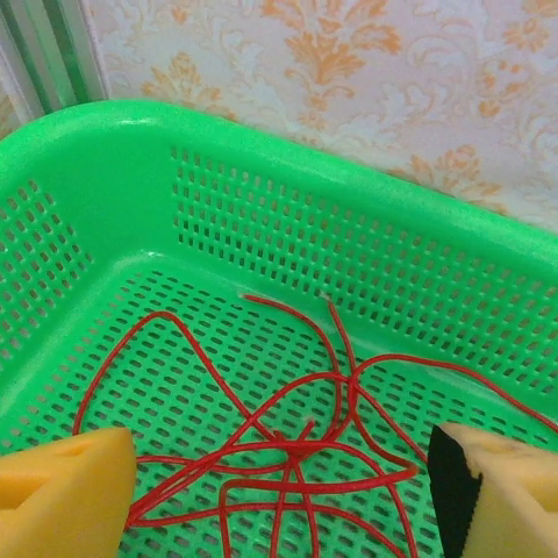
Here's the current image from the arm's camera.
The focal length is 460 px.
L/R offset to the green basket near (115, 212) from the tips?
Best guess: 3.8 in to the left.
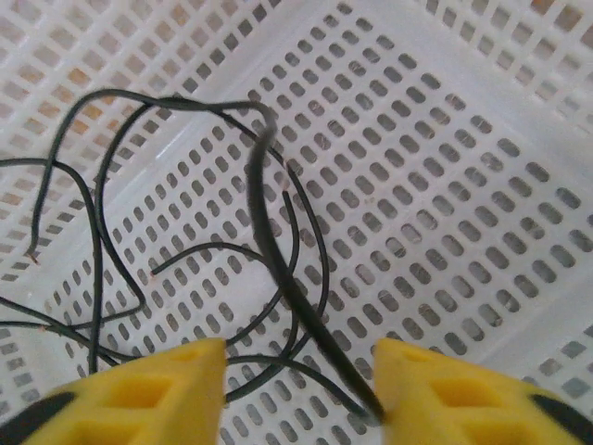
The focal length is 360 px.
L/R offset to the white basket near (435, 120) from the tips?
Best guess: 2.5 in to the right.
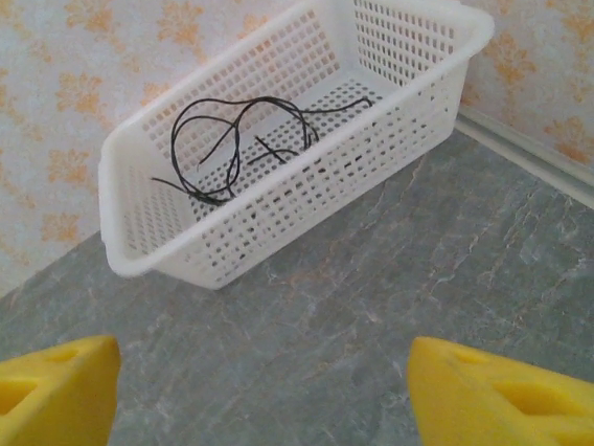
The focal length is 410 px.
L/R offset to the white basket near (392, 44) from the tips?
Best guess: 5.2 in to the right.
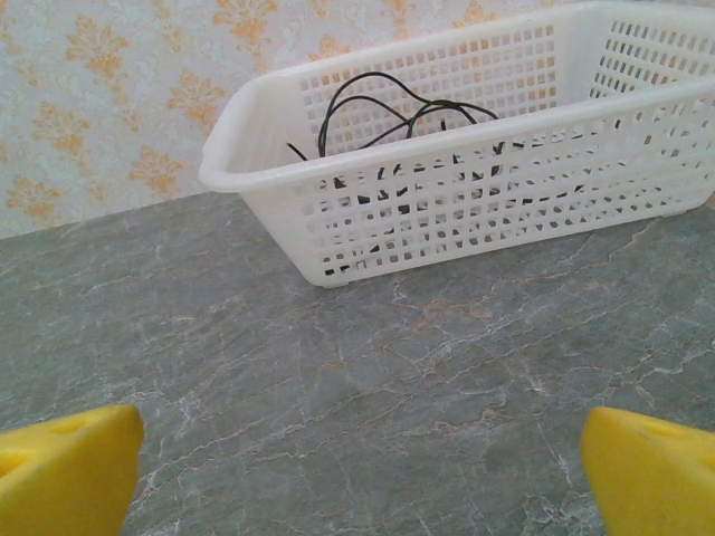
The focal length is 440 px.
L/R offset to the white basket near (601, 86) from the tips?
Best guess: 8.7 in to the right.
